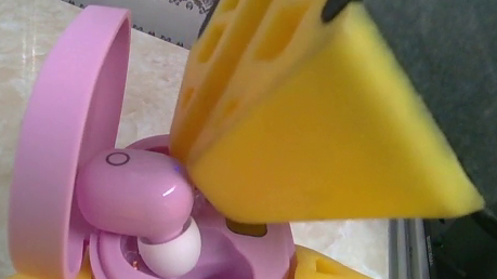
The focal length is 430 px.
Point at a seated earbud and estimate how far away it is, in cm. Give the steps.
Position in the image: (132, 190)
Endpoints: (90, 159), (201, 244)
Size in pixels = sqrt((201 - 90)^2 + (244 - 159)^2) = 140 px
True size: about 2.7 cm
Distance from the camera = focal length * true size / size in pixels = 430 * 2.7 / 140 = 8.3 cm
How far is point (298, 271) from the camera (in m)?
0.080
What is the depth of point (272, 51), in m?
0.067
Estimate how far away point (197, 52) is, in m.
0.102
